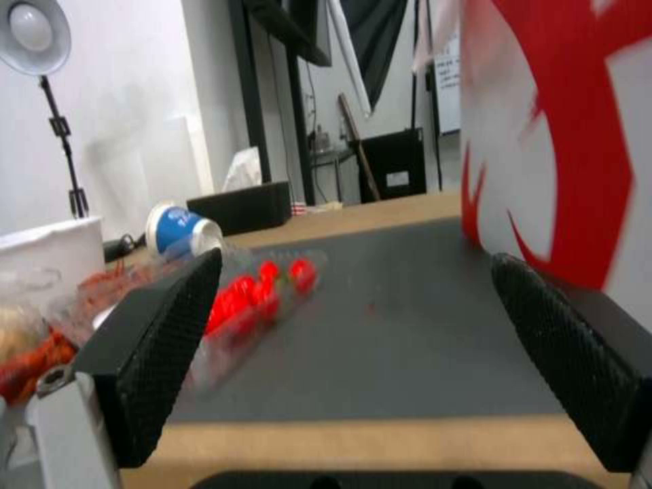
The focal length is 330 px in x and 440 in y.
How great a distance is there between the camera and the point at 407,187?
262.8cm

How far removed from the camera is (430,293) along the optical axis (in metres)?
0.31

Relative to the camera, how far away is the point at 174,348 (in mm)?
90

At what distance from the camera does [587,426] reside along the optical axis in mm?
79

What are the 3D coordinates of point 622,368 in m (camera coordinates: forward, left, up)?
(0.069, -0.062, -0.019)

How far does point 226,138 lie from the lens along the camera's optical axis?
99.6cm

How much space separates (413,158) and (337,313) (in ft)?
7.94

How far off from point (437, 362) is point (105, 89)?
1.02m

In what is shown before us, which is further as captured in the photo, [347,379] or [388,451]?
[347,379]

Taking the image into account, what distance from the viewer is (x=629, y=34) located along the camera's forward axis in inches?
6.34

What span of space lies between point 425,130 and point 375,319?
8.112 ft

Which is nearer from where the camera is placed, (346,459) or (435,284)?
(346,459)

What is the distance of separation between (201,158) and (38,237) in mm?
457

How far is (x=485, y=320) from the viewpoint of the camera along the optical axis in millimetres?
252

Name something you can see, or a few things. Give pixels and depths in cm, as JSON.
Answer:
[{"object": "takeout bag", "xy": [564, 136], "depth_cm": 20.3}]

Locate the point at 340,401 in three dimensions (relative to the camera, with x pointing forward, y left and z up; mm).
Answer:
(207, -8, -73)

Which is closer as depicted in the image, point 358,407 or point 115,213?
point 358,407

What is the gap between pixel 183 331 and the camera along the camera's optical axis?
0.10 meters
